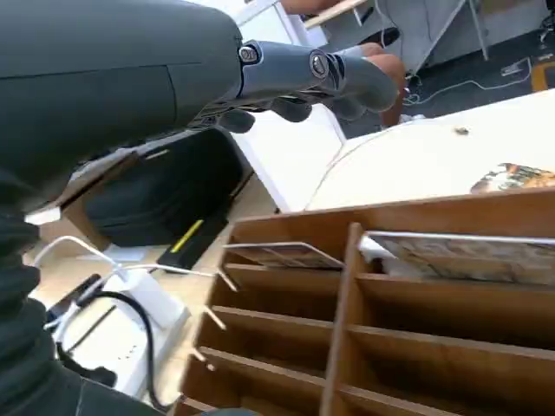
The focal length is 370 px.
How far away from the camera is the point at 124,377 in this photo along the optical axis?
34.5cm

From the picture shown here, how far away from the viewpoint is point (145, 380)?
347 millimetres

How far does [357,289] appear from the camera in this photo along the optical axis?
169 mm

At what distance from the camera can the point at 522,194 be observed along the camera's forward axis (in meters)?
0.133

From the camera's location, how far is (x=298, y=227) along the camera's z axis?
208 mm

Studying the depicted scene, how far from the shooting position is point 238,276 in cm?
22.9
